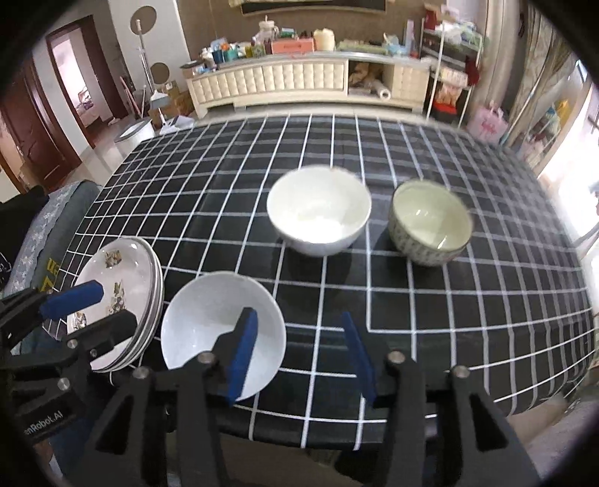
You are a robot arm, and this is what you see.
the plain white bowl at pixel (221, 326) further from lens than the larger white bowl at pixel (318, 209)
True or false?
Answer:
False.
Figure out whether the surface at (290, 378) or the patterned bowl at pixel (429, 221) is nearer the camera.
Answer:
The surface at (290, 378).
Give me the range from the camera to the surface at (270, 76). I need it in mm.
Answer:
1148 millimetres.
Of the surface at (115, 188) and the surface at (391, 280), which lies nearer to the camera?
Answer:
The surface at (391, 280).
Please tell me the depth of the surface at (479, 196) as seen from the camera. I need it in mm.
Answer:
290 millimetres.
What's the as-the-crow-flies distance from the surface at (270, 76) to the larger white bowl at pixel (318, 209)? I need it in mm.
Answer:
1426 millimetres.
